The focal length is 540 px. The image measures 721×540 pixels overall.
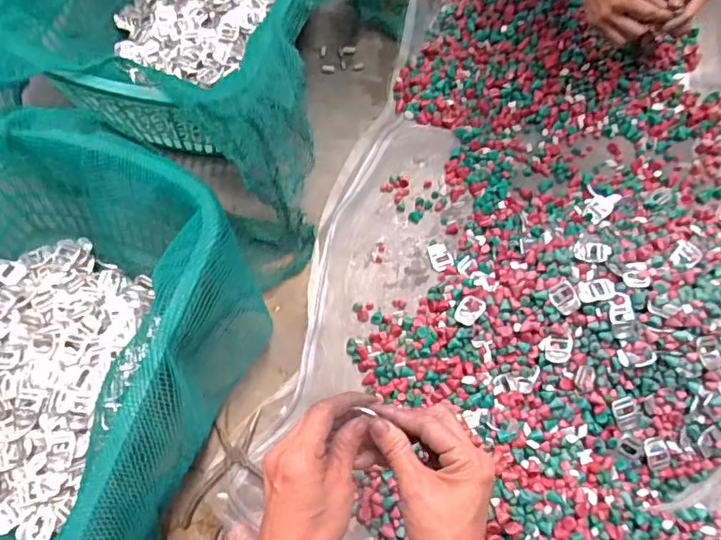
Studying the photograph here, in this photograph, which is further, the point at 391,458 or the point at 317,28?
the point at 317,28

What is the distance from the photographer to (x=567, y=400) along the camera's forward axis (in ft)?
2.062

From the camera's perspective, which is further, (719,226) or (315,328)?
(719,226)

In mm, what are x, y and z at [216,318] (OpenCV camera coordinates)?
(-154, 55, 577)

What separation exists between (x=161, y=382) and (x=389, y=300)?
0.318m

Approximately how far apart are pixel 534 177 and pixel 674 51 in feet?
1.044

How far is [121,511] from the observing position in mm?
447

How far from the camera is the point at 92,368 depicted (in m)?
0.587

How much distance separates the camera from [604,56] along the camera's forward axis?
859mm

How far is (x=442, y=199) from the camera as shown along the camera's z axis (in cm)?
78.3

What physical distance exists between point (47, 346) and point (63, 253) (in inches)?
5.16

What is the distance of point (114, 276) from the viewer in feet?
2.220

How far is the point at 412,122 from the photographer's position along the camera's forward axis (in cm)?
83.0

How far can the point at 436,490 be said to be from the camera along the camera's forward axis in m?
0.322

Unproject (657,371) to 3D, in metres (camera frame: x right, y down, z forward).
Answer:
(0.350, 0.122, 0.628)

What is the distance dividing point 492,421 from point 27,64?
2.222 feet

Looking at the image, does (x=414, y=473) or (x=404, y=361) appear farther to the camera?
(x=404, y=361)

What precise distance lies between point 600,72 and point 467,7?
0.234 metres

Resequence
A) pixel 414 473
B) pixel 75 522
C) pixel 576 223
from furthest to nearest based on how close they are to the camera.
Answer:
1. pixel 576 223
2. pixel 75 522
3. pixel 414 473

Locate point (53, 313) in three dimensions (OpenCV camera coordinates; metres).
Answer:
(-0.363, 0.054, 0.635)

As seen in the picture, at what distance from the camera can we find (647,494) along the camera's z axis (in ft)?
2.006

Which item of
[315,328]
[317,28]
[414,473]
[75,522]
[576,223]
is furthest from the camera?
[317,28]

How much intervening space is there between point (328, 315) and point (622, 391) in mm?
367
